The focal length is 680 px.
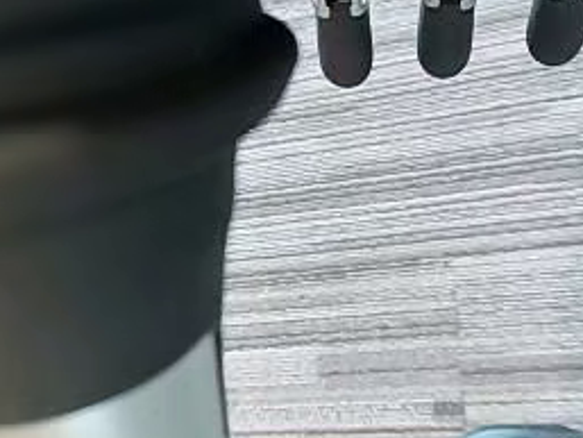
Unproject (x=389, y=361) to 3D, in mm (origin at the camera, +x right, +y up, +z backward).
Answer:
(81, -114, -570)

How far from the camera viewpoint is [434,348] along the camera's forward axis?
1.819ft

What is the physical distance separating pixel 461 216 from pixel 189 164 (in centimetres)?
51.7

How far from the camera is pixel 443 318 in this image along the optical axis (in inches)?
21.81

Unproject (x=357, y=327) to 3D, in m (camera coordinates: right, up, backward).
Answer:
(0.056, -0.089, -0.586)

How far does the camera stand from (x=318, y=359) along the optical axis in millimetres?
597

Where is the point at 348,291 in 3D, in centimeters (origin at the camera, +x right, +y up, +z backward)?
(5.0, -6.1, -59.4)

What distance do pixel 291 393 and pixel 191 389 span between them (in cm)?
54.0

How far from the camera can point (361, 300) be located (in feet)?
1.93

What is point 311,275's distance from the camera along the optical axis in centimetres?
61.1

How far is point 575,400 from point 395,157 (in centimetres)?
23.8

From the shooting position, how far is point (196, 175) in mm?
66

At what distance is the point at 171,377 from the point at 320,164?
55.4cm

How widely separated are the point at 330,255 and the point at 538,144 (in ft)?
0.66

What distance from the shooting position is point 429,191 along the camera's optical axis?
1.884 ft

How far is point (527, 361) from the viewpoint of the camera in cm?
52.1

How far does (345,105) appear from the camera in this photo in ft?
2.04
